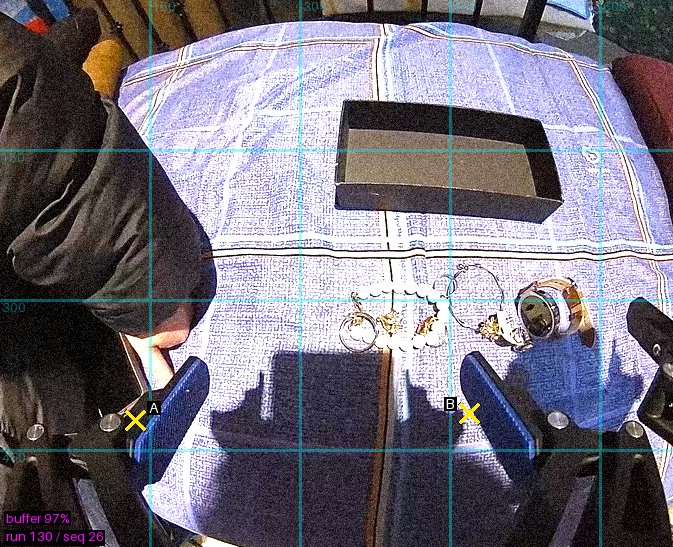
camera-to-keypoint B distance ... 8in
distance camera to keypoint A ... 3in
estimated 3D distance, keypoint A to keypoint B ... 9in
